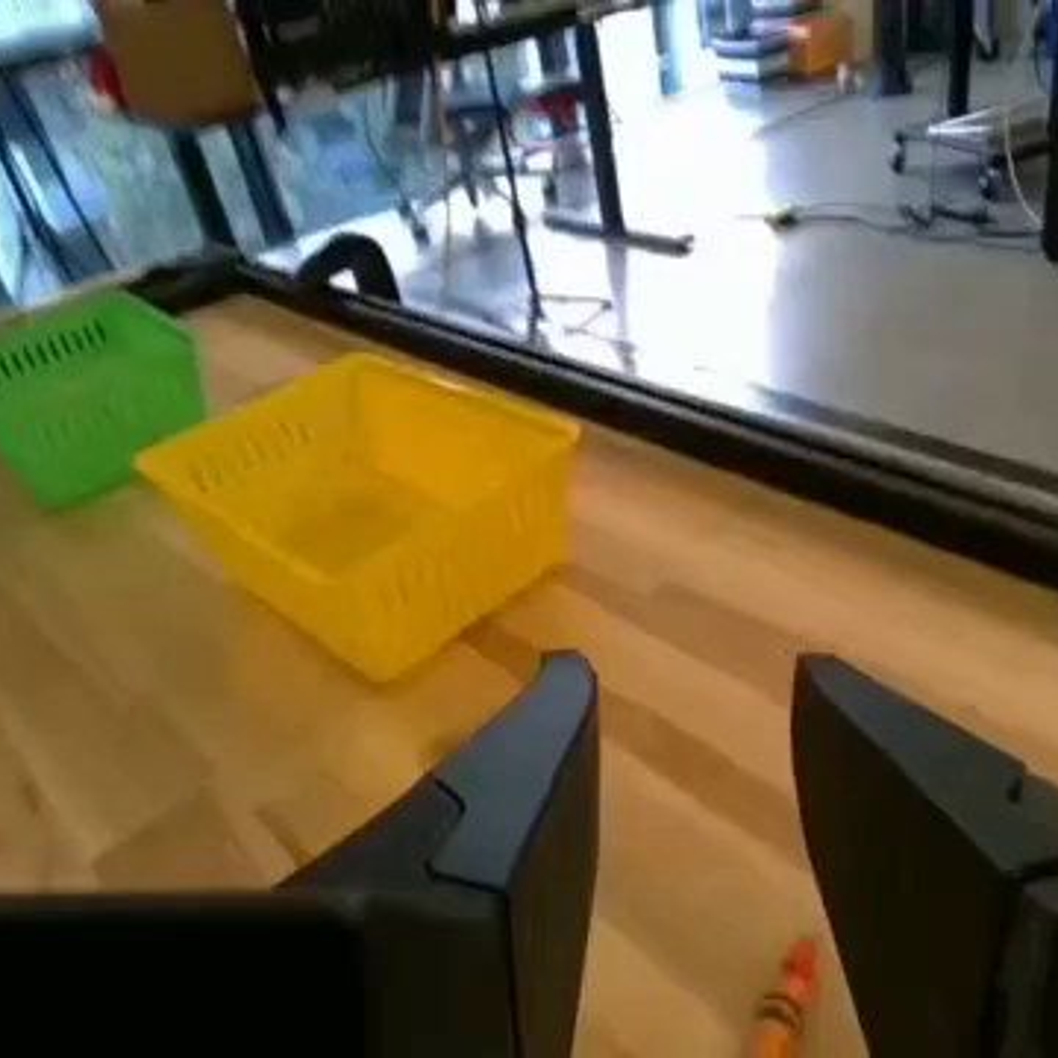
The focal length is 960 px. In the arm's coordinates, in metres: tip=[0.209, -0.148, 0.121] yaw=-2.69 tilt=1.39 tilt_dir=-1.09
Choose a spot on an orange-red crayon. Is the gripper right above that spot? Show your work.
Orange-red crayon: at (786, 1000)
Where the gripper would land: below the picture
Offset right in the picture ≈ 0.006 m
Offset up in the picture ≈ 0.047 m
Picture right, in the arm's axes = (cos(yaw), sin(yaw)) = (cos(-2.69), sin(-2.69)) = (-0.900, -0.436)
Picture up, in the arm's axes = (-sin(yaw), cos(yaw)) = (0.436, -0.900)
Move = offset right × picture right + offset up × picture up = 0.006 × (-0.900, -0.436) + 0.047 × (0.436, -0.900) = (0.015, -0.045) m
Target = tip + move = (0.209, -0.148) + (0.015, -0.045) = (0.224, -0.193) m
Distance to move = √(0.015² + (-0.045)²) = 0.047 m
Lined up (within 0.02 m)? 0.047 ≥ 0.02, so no
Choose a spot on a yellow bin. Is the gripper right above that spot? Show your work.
Yellow bin: at (368, 489)
Where the gripper would land: below the picture
Offset right in the picture ≈ -0.148 m
Offset up in the picture ≈ 0.301 m
Picture right, in the arm's axes = (cos(yaw), sin(yaw)) = (cos(-2.69), sin(-2.69)) = (-0.900, -0.436)
Picture up, in the arm's axes = (-sin(yaw), cos(yaw)) = (0.436, -0.900)
Move = offset right × picture right + offset up × picture up = -0.148 × (-0.900, -0.436) + 0.301 × (0.436, -0.900) = (0.264, -0.206) m
Target = tip + move = (0.209, -0.148) + (0.264, -0.206) = (0.473, -0.354) m
Distance to move = √(0.264² + (-0.206)²) = 0.335 m
Lined up (within 0.02 m)? 0.335 ≥ 0.02, so no
